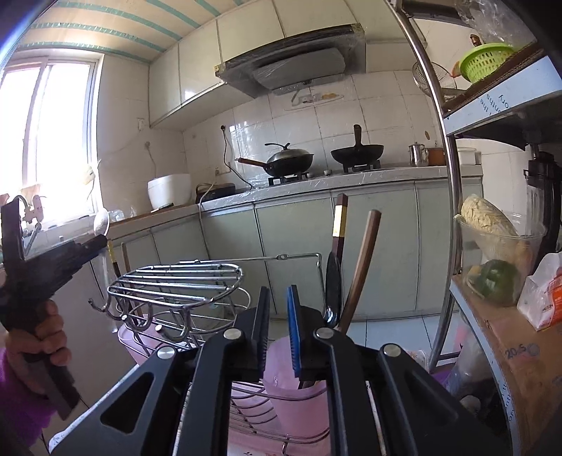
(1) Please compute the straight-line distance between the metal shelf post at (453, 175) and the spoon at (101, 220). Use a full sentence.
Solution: As the crow flies, the metal shelf post at (453, 175) to the spoon at (101, 220) is 0.670 m.
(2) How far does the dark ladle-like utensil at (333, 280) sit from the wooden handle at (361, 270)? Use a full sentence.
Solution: The distance separating the wooden handle at (361, 270) and the dark ladle-like utensil at (333, 280) is roughly 0.025 m.
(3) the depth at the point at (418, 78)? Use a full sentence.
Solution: In camera coordinates, the point at (418, 78) has a depth of 0.367 m.
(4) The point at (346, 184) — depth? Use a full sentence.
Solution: From the look of it, the point at (346, 184) is 0.883 m from the camera.
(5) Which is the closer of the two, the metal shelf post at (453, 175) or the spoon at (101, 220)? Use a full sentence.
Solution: Of the metal shelf post at (453, 175) and the spoon at (101, 220), the one in front from the camera's view is the spoon.
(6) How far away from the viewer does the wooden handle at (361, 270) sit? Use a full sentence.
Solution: The distance between the camera and the wooden handle at (361, 270) comes out to 0.110 m.
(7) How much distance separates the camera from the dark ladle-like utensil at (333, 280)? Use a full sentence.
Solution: The range from the camera to the dark ladle-like utensil at (333, 280) is 0.131 m.
